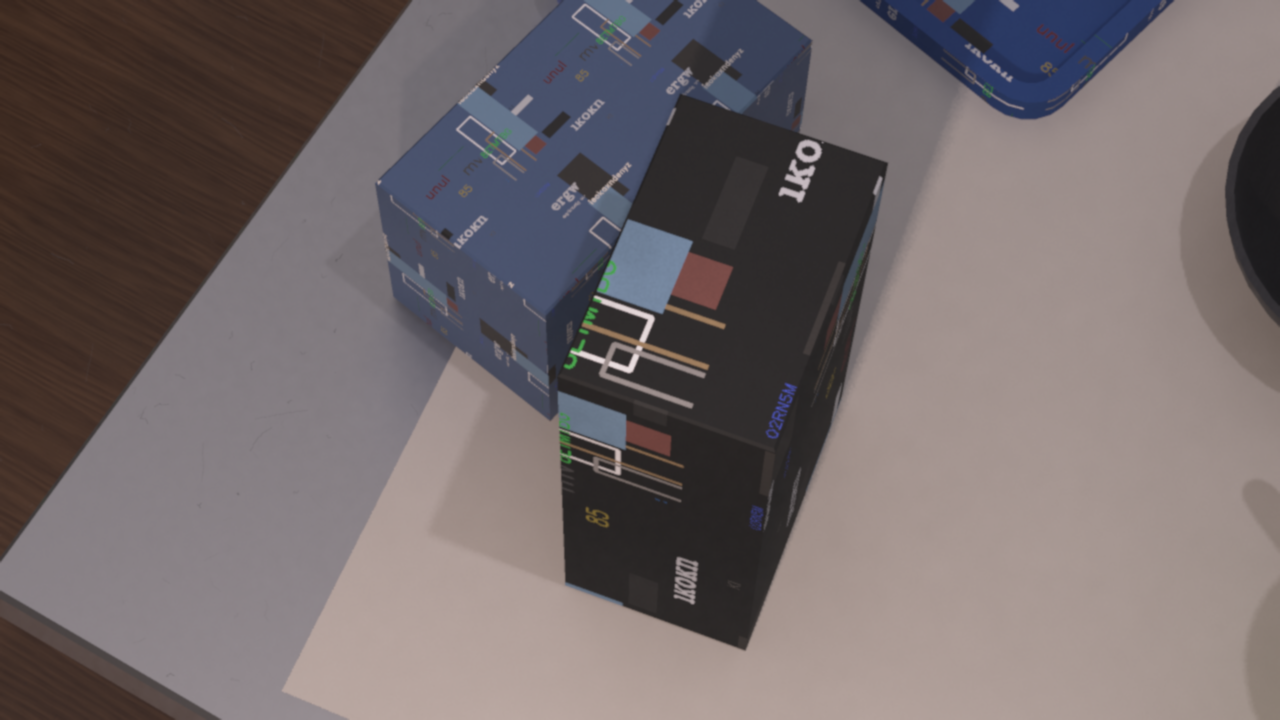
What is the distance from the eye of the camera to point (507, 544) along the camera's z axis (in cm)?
83.1

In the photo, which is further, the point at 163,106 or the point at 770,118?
the point at 163,106

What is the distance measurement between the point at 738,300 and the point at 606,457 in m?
0.062

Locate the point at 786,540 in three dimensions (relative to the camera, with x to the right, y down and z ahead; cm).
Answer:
(4.6, 5.7, 82.7)

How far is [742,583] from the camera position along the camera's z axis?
76.6cm

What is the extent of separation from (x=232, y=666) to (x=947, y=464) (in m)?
0.237

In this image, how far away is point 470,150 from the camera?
80.1 centimetres

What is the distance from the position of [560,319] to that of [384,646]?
11.9cm

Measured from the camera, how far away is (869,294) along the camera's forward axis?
871mm

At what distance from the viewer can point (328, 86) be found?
1873 millimetres

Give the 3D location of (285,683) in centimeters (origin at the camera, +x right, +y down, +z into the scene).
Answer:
(-11.0, 10.0, 81.1)

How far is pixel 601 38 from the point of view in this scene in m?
0.819

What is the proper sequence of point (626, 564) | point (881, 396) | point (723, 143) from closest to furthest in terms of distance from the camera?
1. point (723, 143)
2. point (626, 564)
3. point (881, 396)

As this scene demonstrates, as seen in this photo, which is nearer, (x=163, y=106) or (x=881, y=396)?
(x=881, y=396)

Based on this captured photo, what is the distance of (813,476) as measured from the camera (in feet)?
2.764

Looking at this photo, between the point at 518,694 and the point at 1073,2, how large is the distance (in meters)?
0.316

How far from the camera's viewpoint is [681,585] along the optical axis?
2.579ft
